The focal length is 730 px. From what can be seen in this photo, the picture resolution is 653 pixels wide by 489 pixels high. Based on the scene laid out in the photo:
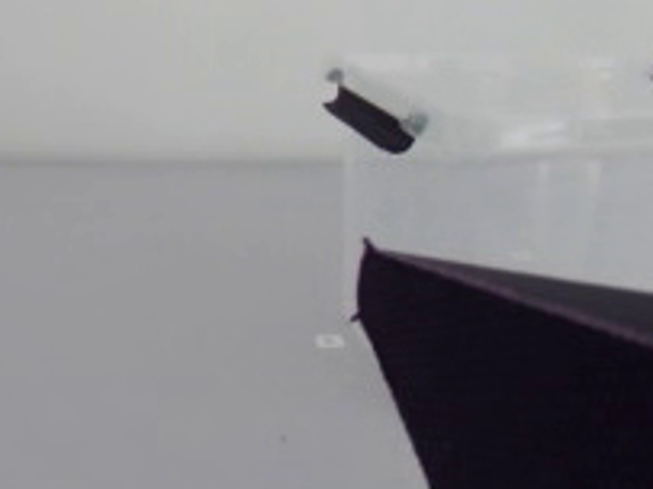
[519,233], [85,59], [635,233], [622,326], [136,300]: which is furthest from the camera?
[85,59]

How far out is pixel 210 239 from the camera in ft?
2.01

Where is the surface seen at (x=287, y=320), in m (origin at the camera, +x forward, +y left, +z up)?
(0.503, 0.025, -0.052)

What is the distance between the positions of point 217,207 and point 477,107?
0.28 metres

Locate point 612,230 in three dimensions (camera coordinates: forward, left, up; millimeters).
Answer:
(393, -163, 1)

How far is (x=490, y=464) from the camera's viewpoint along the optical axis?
0.08 metres

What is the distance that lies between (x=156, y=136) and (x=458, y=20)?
37.8cm

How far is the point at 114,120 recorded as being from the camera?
0.76 metres

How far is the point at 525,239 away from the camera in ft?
1.22

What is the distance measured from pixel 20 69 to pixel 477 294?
2.410 feet

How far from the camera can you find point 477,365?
0.08 m

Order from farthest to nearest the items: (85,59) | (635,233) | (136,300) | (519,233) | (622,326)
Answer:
(85,59) > (136,300) > (635,233) > (519,233) > (622,326)

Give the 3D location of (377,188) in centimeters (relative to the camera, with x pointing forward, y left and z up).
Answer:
(39.4, -2.8, 2.9)

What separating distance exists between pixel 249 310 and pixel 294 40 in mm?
382

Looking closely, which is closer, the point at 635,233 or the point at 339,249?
the point at 635,233

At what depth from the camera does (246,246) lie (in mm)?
610

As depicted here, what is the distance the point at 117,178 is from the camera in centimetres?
73.0

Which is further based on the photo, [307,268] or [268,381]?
[307,268]

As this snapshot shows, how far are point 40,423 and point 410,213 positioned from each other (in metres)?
0.22

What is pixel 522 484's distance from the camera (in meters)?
0.08

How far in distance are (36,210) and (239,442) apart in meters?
0.36

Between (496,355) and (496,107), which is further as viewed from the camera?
(496,107)

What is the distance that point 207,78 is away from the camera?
0.77m
